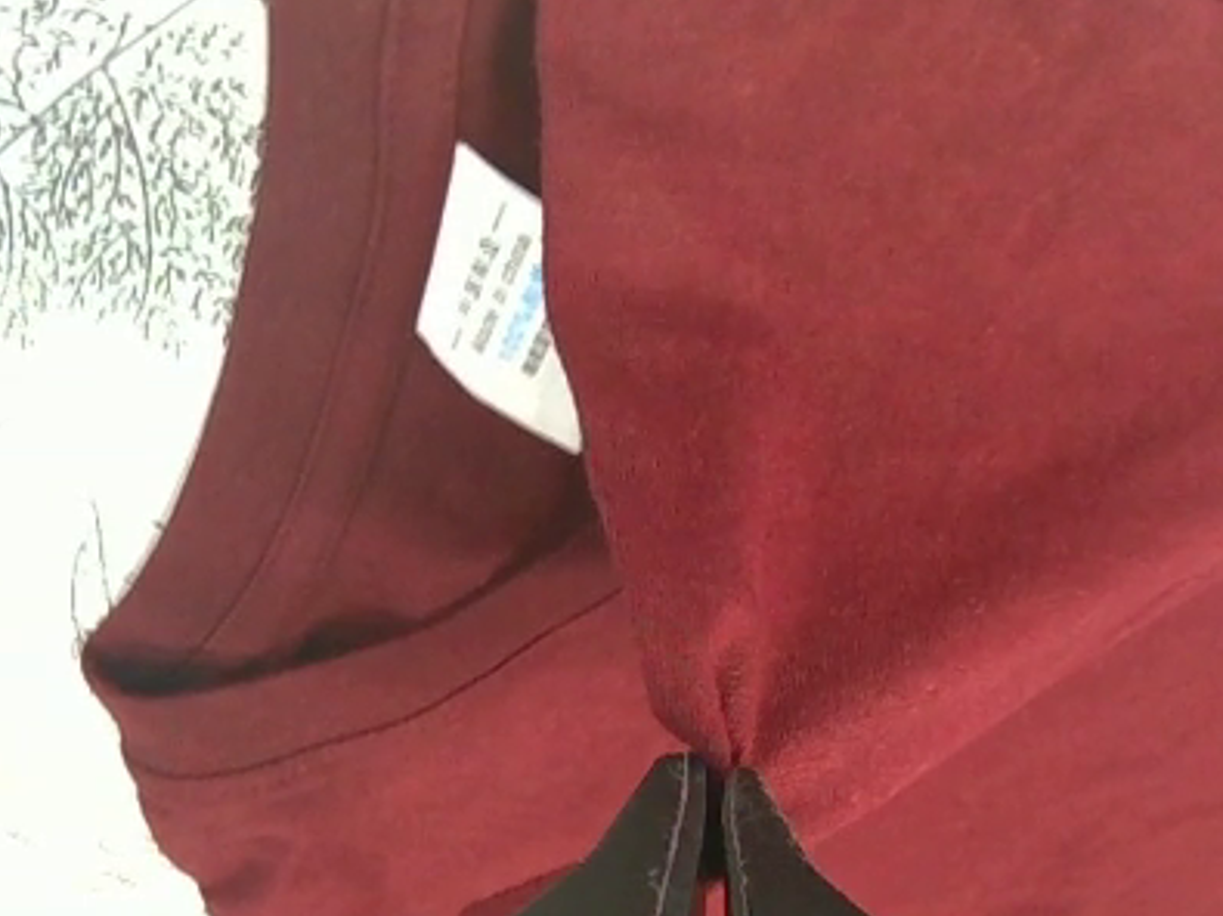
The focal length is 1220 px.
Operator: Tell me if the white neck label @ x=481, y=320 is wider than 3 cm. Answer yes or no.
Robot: No.
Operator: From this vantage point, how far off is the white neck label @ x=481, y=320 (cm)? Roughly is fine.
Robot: 19 cm.
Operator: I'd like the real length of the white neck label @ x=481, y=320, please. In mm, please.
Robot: 42 mm.
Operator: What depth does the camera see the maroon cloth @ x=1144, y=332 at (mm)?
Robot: 230 mm.
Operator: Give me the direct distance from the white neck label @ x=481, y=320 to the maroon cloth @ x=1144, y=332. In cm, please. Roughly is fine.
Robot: 13 cm.
